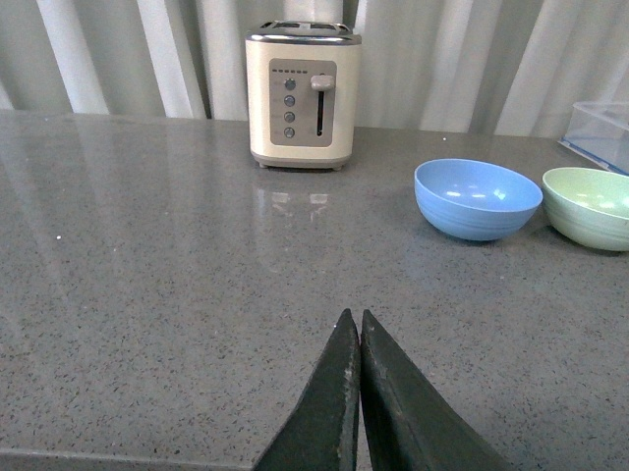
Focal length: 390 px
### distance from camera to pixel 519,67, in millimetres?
720 millimetres

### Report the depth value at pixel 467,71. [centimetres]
72.5 centimetres

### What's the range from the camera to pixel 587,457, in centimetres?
22.8 centimetres

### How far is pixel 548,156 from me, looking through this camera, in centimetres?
69.3 centimetres

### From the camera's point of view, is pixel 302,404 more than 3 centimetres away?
Yep

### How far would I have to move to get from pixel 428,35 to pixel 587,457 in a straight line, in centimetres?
69.5 centimetres

